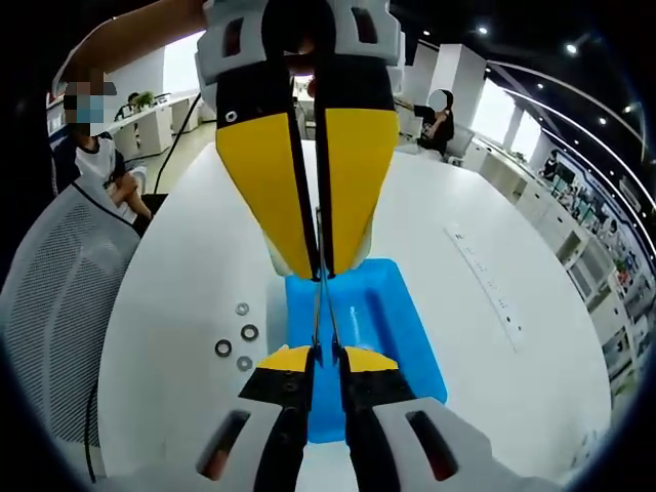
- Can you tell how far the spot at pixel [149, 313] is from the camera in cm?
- roughly 18.4 centimetres
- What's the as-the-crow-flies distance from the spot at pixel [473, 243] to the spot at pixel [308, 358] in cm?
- roughly 43.7 centimetres
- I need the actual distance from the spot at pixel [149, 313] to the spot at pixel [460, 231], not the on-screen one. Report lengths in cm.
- roughly 56.3 centimetres
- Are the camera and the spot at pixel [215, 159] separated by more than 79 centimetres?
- no
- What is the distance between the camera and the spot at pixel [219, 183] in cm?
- roughly 39.7 centimetres
